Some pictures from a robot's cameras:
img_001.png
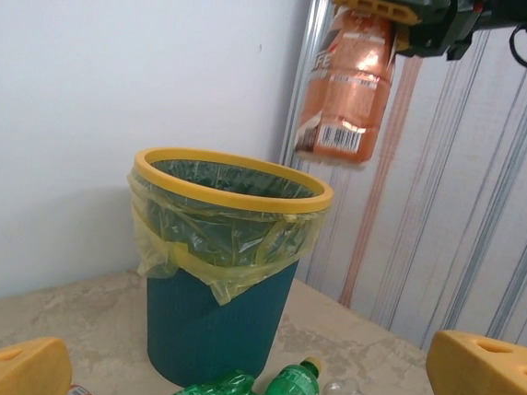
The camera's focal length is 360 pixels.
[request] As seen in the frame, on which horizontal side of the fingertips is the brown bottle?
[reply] right
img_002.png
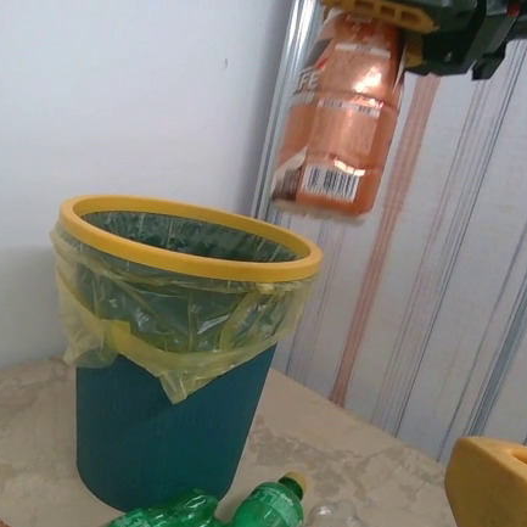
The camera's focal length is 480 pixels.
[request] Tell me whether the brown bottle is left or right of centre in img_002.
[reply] right
